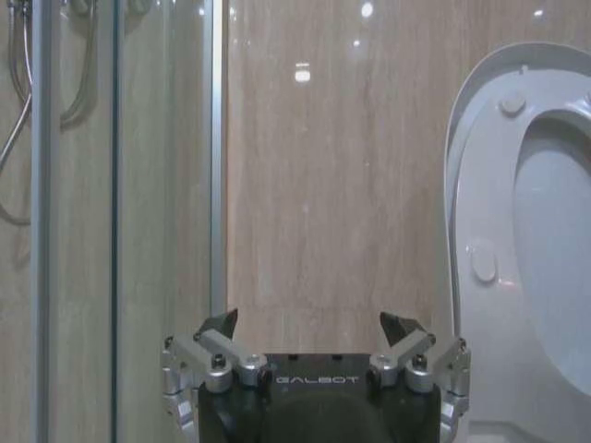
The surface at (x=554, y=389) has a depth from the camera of 14 inches.
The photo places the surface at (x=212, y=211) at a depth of 27 inches.
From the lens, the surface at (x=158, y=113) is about 17 inches away.
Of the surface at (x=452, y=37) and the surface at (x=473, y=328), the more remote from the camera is the surface at (x=452, y=37).
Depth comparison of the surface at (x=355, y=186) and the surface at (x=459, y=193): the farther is the surface at (x=355, y=186).
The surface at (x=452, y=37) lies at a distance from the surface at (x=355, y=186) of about 14 inches.
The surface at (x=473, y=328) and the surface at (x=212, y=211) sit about 21 inches from each other.
